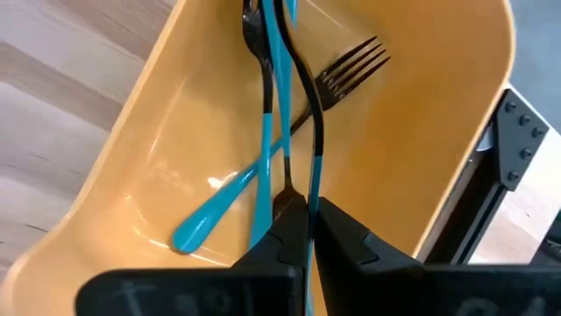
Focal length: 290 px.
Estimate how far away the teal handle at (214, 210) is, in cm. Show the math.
Real span ≈ 7.1 cm
Endpoints: (177, 248), (258, 167)
Span in pixels = √((258 - 177)² + (248 - 167)²) = 115 px
Depth = focal length × real span / span in pixels = 290 × 7.1 / 115 = 17.9 cm
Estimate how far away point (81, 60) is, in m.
0.149
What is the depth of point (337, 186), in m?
0.191
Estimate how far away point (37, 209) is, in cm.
15.4
